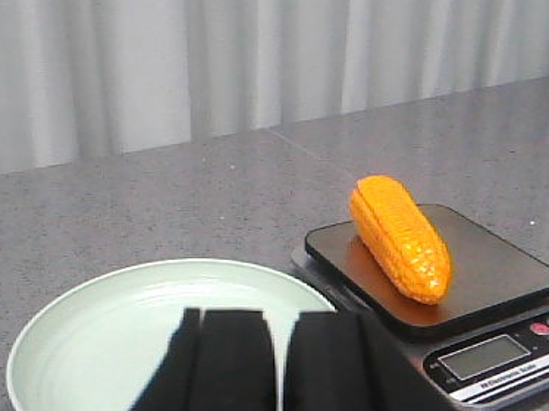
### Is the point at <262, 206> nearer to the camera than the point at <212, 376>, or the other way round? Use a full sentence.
Of the two, the point at <212, 376> and the point at <262, 206>, the one nearest the camera is the point at <212, 376>.

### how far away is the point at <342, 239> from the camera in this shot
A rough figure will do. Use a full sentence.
The distance between the lens and the point at <342, 239> is 53 cm.

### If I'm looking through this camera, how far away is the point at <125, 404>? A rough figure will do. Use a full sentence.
Relative to the camera, the point at <125, 404> sits at a depth of 41 cm.

